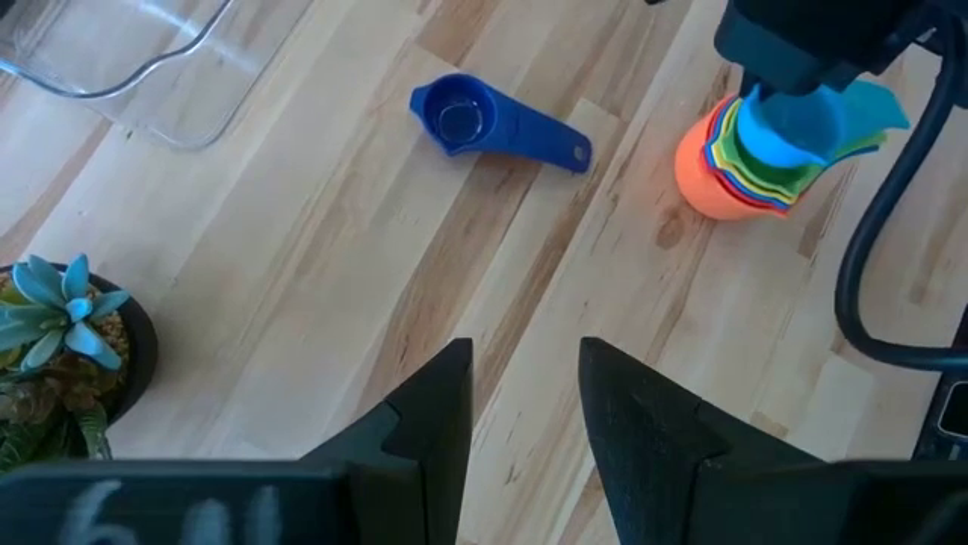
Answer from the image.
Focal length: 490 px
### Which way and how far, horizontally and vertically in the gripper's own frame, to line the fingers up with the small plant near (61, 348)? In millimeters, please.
Left 210 millimeters, down 54 millimeters.

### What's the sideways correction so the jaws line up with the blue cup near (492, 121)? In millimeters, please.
Left 8 millimeters.

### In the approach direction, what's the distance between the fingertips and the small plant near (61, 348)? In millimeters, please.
105 millimeters.

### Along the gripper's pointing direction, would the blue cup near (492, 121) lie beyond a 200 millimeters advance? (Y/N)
Y.

